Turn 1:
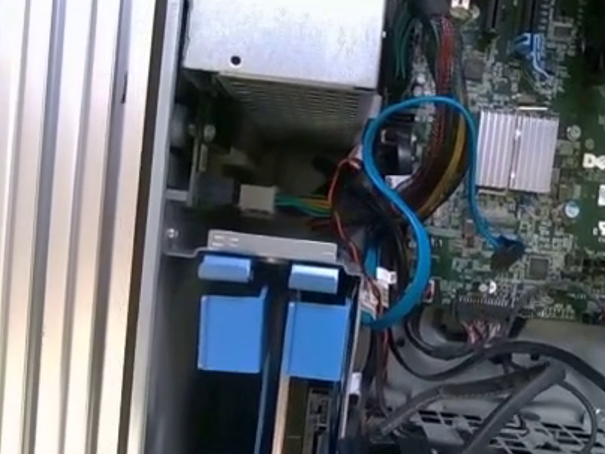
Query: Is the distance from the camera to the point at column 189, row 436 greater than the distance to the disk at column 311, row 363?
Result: Yes
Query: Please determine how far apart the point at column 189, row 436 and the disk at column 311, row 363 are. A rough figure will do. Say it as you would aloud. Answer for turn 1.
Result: Eleven centimetres
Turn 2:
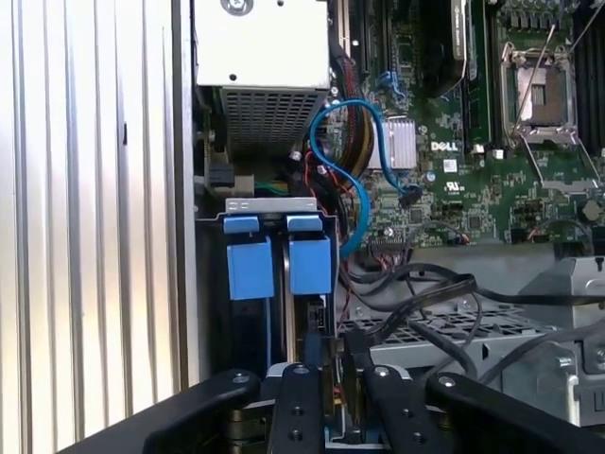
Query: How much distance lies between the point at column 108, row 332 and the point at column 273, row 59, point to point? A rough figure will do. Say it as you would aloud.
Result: Twenty-seven centimetres
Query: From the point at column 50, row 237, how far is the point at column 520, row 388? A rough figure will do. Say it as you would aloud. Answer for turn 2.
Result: Thirty-seven centimetres
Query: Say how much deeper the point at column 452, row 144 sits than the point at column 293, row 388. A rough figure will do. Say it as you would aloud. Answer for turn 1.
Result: Six centimetres
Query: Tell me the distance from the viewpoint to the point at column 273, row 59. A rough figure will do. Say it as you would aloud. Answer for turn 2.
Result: Seventeen centimetres
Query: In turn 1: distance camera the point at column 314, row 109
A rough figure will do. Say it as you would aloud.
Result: Twenty-three centimetres
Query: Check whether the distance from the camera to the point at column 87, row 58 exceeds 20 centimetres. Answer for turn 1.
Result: Yes
